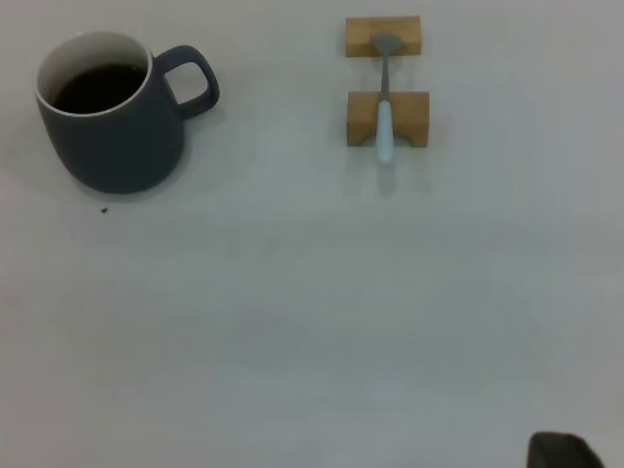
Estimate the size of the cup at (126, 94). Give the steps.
Real size ≈ 11.1 cm
Opposite edges: (109, 192), (136, 40)
Size in the image = √((136 - 109)² + (192 - 40)²) = 154 px
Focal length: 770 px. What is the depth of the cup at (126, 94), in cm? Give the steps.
Distance from the camera = focal length × real size / size in the image = 770 × 11.1 / 154 = 55.5 cm
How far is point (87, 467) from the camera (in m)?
0.484
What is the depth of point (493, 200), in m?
0.570
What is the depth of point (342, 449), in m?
0.482
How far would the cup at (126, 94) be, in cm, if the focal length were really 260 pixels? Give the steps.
Distance from the camera = focal length × real size / size in the image = 260 × 11.1 / 154 = 18.7 cm
